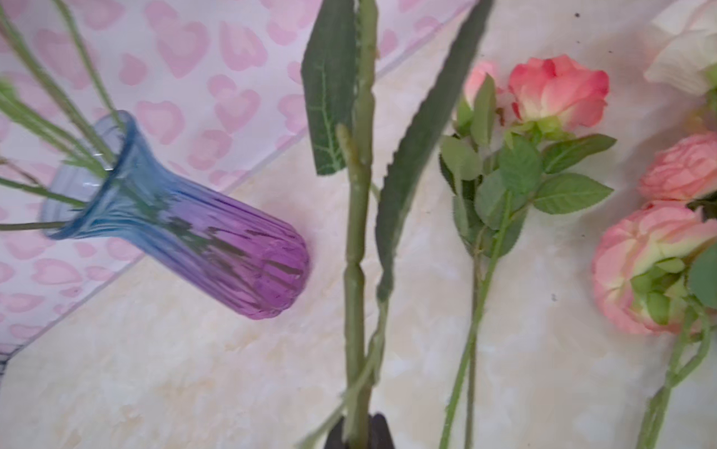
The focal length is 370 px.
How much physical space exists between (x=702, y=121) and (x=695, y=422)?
17.2 cm

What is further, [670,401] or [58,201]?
[58,201]

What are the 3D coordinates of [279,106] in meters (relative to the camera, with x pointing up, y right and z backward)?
(0.154, -0.110, -0.522)

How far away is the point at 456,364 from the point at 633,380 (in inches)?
4.52

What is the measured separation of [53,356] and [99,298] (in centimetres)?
12.0

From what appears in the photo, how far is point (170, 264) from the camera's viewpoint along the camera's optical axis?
12.82 inches

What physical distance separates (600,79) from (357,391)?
30.3cm

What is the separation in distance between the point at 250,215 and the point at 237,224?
26 millimetres

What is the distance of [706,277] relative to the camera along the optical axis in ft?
0.700

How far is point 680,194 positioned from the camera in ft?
0.746

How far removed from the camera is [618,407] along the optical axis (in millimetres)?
240

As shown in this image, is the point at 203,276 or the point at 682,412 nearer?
the point at 682,412

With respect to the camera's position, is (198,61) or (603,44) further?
(198,61)

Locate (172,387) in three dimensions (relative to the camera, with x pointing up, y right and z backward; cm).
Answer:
(-18.6, -22.7, -45.3)

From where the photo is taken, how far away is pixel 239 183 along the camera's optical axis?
56.3cm

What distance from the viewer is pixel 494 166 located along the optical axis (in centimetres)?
33.0

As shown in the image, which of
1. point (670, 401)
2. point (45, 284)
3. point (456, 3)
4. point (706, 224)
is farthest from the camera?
point (45, 284)

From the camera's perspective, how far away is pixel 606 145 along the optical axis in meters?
0.294

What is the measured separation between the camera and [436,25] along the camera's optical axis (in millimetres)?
497

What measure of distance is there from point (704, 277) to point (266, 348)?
36.3cm

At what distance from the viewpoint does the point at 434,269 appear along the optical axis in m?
0.342

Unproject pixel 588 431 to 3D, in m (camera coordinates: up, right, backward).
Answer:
(-0.125, 0.148, -0.242)

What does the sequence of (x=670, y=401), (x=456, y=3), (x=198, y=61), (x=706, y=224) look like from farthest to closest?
(x=456, y=3) → (x=198, y=61) → (x=670, y=401) → (x=706, y=224)
